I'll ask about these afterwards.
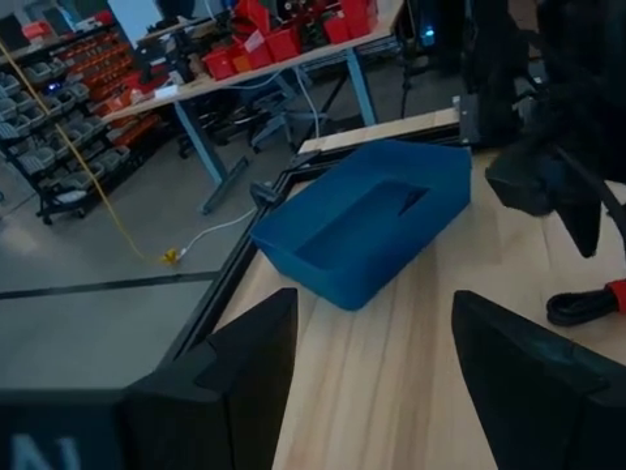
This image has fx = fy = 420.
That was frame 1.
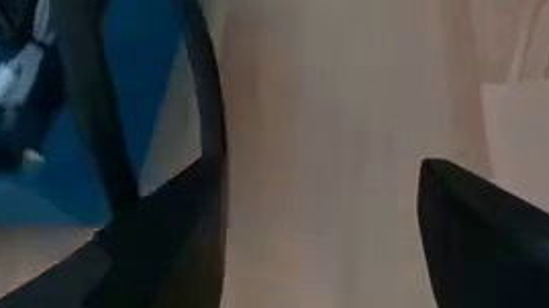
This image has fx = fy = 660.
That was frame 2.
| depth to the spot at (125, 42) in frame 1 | 5.07 metres |
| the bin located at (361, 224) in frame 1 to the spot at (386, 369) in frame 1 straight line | 0.26 metres |
